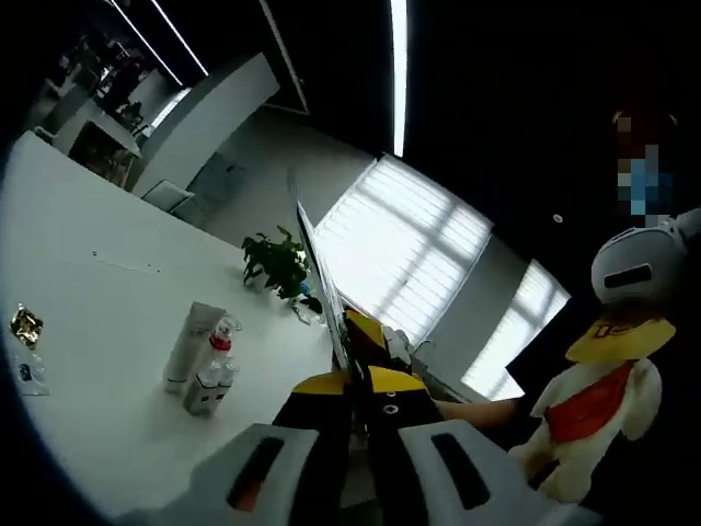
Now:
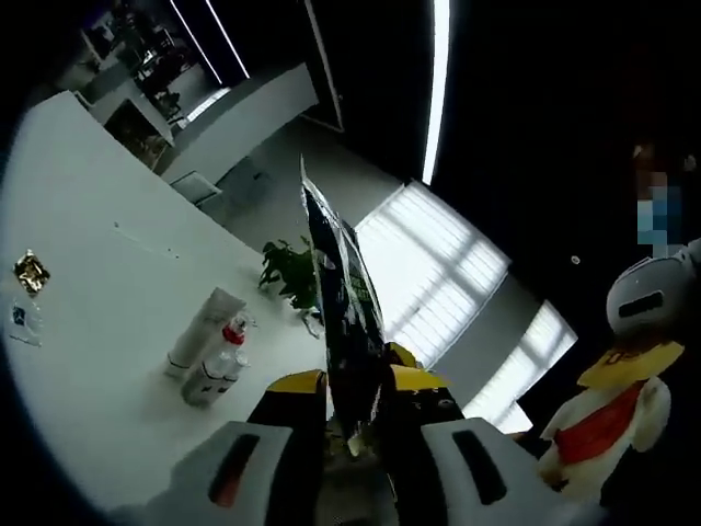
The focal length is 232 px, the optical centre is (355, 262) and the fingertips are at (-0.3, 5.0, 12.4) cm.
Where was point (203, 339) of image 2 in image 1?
[192, 351]
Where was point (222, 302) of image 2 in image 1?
[202, 314]
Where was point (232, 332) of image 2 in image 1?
[219, 340]
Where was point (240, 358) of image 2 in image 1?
[229, 365]
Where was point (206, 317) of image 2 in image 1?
[190, 331]
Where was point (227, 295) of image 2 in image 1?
[205, 306]
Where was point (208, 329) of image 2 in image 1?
[195, 341]
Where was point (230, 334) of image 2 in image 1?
[217, 342]
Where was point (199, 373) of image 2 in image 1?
[195, 384]
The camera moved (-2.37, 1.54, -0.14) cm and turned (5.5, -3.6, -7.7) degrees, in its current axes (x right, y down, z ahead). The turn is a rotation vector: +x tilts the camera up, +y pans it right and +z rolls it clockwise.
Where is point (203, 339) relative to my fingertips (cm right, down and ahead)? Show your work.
Match in image 1: (192, 351)
Lens distortion: too large to triangulate
Depth ≈ 26.3 cm
Right of the camera ≈ -21.6 cm
Down from the camera ≈ 10.9 cm
From the fingertips = (right, down, depth) − fingertips = (-21.6, 10.9, 26.3) − (-0.3, 5.0, 12.4) = (-21.3, 5.9, 13.9) cm
Would the fingertips close on that exact spot? no
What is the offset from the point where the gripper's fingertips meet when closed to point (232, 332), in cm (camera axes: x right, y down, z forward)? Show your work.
Match in image 1: (219, 340)
Lens distortion: too large to triangulate
Depth ≈ 30.7 cm
Right of the camera ≈ -18.8 cm
Down from the camera ≈ 10.7 cm
From the fingertips = (right, down, depth) − fingertips = (-18.8, 10.7, 30.7) − (-0.3, 5.0, 12.4) = (-18.5, 5.7, 18.3) cm
Would the fingertips close on that exact spot? no
